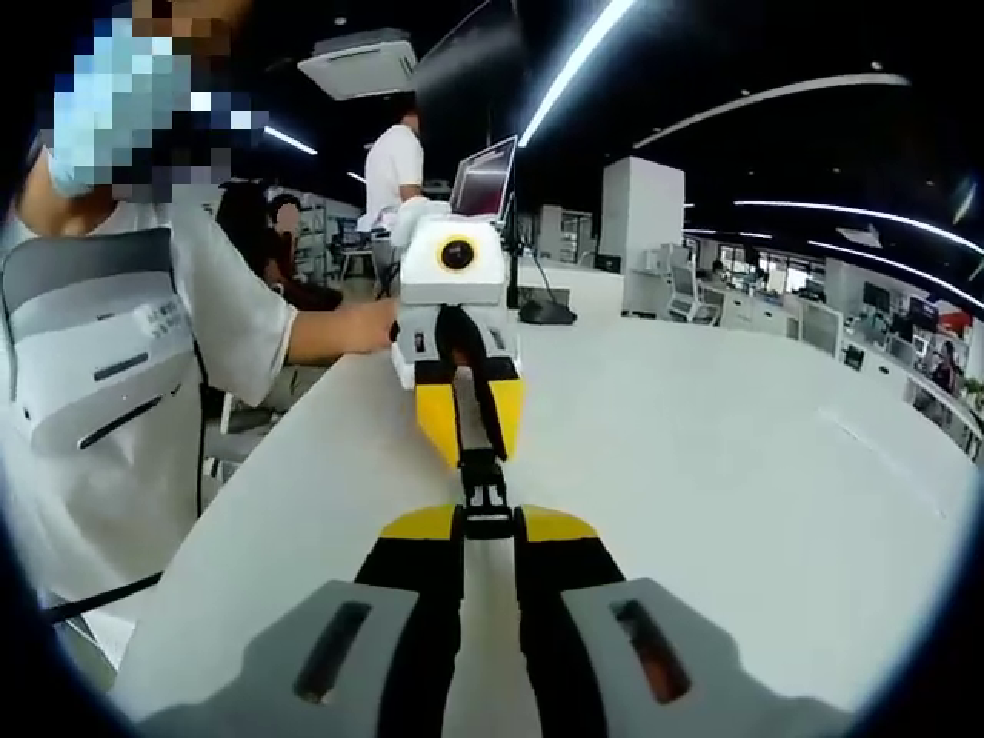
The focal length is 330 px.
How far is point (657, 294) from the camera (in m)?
4.121
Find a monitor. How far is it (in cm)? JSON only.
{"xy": [483, 172], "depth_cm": 82.0}
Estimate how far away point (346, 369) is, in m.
0.319
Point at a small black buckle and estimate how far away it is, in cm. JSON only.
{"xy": [486, 506], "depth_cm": 13.0}
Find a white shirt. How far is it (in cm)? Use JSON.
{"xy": [394, 162], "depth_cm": 91.1}
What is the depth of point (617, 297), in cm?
215.6
